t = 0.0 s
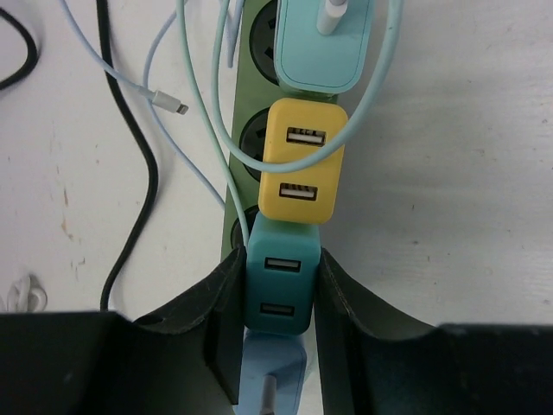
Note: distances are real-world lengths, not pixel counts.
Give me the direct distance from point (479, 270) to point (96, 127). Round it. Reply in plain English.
About 30 cm apart.
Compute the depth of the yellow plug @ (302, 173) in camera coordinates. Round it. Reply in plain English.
It's roughly 12 cm from the lens.
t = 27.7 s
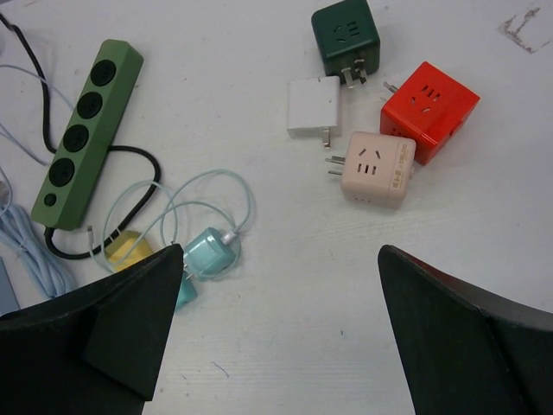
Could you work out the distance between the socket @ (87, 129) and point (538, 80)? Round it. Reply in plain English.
Just about 49 cm.
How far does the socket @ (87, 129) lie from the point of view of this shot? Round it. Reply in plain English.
It's 41 cm away.
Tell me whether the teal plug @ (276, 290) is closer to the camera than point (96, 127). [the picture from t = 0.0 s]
yep
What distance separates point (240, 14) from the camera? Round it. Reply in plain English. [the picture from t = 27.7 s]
Point (240, 14) sits about 42 cm away.
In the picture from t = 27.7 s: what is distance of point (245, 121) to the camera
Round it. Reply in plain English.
Depth: 40 cm.
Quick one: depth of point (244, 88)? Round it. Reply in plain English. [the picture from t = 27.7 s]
It's 40 cm away.
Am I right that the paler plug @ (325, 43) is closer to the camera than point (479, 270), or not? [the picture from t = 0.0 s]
yep
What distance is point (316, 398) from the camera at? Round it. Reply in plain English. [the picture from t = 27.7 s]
Looks like 33 cm.
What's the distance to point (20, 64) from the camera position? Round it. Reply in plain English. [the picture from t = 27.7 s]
Around 51 cm.
